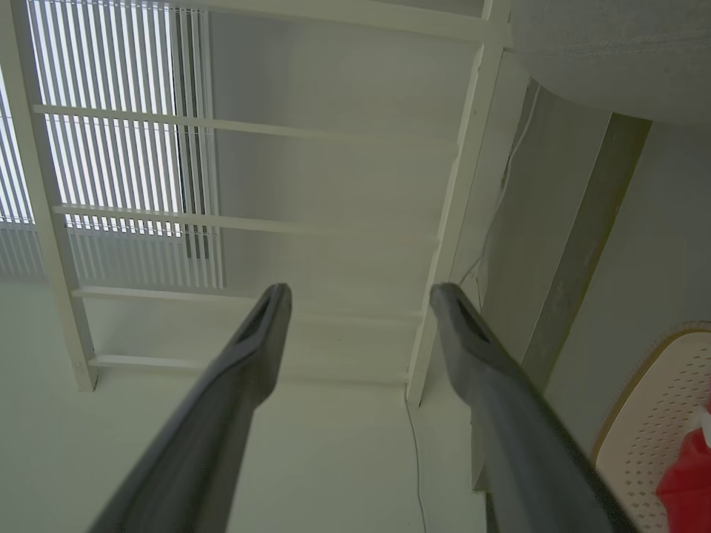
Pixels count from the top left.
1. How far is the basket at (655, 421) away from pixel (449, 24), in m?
0.662 meters
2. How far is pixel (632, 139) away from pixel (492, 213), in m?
0.315 meters
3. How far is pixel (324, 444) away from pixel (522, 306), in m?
0.577 meters
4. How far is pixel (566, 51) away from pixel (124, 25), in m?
0.768 meters
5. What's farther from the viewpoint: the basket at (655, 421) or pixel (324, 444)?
pixel (324, 444)
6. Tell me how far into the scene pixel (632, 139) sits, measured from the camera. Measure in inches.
21.3 inches
